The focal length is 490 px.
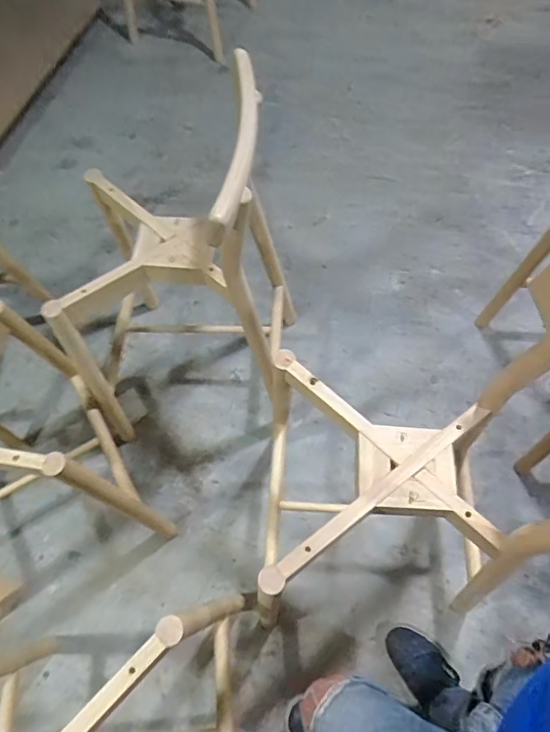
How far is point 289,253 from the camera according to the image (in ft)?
5.830

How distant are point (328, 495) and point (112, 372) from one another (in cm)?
69.5

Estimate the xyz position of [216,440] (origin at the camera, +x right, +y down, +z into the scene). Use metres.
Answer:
(-0.171, 0.217, 1.439)

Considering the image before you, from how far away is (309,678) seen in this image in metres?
1.120

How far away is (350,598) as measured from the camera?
3.990 feet

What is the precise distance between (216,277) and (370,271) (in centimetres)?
81.5

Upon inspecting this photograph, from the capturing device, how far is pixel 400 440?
80.6cm

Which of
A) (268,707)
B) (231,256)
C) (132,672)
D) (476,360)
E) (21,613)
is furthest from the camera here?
(476,360)

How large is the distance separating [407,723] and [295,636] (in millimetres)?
670

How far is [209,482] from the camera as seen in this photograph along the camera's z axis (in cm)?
138.9

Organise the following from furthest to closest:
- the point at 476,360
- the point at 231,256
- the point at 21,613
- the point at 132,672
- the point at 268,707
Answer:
1. the point at 476,360
2. the point at 21,613
3. the point at 268,707
4. the point at 231,256
5. the point at 132,672

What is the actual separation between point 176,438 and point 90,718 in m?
0.827

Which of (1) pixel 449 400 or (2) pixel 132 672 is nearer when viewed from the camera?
(2) pixel 132 672

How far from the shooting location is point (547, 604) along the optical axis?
1156mm

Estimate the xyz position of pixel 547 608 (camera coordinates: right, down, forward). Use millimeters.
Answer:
(637, 567, 1157)

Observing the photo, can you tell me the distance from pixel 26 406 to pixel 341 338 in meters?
1.018

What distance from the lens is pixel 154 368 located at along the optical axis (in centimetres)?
167.4

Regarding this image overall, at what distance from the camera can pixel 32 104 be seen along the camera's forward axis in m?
2.346

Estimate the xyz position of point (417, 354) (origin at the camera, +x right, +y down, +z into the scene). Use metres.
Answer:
(0.427, -0.036, 1.485)

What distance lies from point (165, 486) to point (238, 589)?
0.341 meters

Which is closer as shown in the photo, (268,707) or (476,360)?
(268,707)

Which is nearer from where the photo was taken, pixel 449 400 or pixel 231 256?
pixel 231 256

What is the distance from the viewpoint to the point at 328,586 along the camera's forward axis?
123.1cm
